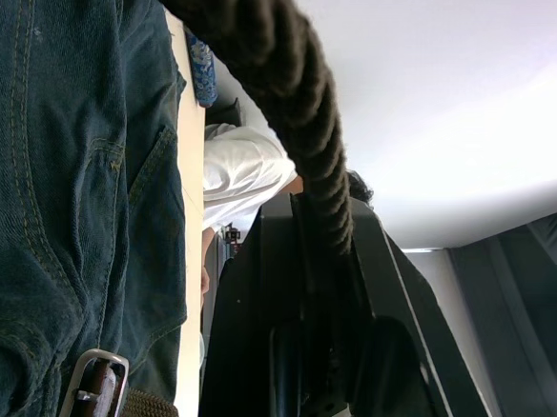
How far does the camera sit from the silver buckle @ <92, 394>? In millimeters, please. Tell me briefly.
I'd say 171 millimeters.
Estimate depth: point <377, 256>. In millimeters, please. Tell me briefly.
Approximately 64 millimeters.
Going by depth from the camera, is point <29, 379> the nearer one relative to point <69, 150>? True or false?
true
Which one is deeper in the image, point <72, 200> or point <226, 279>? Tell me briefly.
Probably point <72, 200>.
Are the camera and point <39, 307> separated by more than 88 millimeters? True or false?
true
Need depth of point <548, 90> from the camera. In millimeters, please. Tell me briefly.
1092 millimeters.
